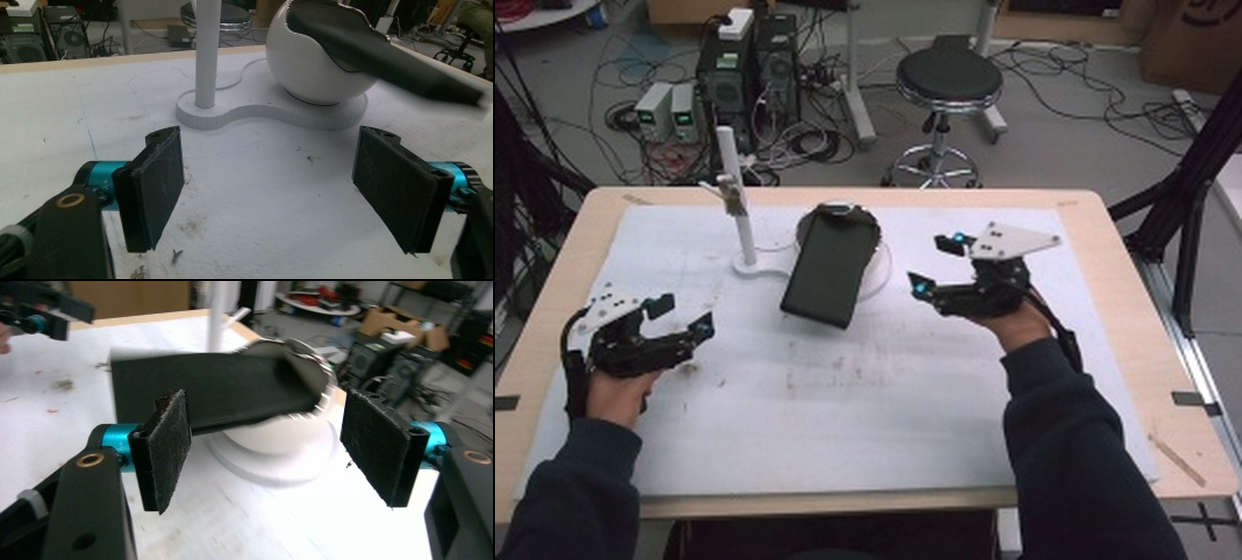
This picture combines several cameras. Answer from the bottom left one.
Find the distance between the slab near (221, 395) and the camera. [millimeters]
about 216 millimeters
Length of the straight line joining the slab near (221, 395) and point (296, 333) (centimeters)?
about 232.4 centimeters
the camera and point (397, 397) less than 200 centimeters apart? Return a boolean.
true
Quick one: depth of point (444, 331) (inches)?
about 85.4 inches
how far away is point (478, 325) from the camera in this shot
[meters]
about 2.037 meters
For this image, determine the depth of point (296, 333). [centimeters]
about 234.6 centimeters
